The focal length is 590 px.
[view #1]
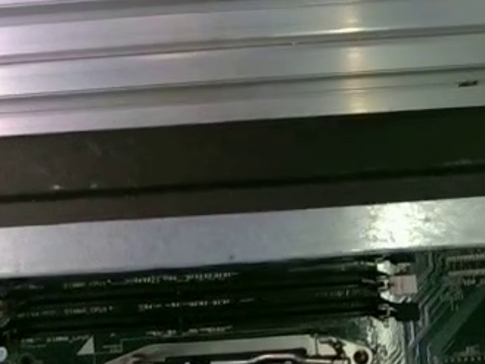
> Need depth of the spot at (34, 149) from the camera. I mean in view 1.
About 7.2 cm.
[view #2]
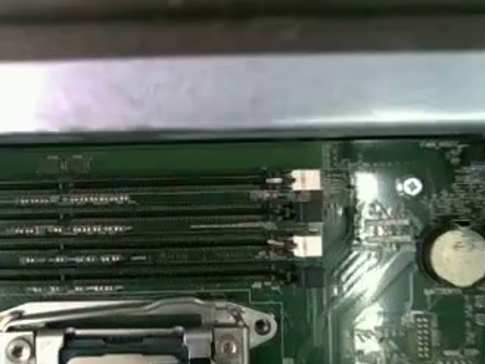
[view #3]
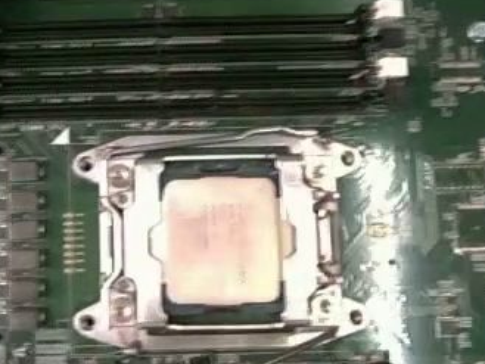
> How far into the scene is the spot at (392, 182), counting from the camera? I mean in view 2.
About 21.1 cm.
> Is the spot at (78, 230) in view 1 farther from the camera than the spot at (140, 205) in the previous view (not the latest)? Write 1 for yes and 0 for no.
0
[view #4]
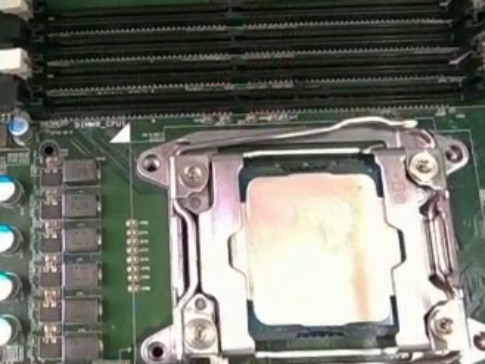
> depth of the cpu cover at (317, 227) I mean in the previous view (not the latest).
About 20.9 cm.
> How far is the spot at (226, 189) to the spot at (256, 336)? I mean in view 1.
About 15.8 cm.
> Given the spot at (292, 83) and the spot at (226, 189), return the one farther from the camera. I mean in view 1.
The spot at (292, 83).
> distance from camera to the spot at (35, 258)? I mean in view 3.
About 19.3 cm.
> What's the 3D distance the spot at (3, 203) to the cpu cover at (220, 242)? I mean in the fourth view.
About 6.6 cm.
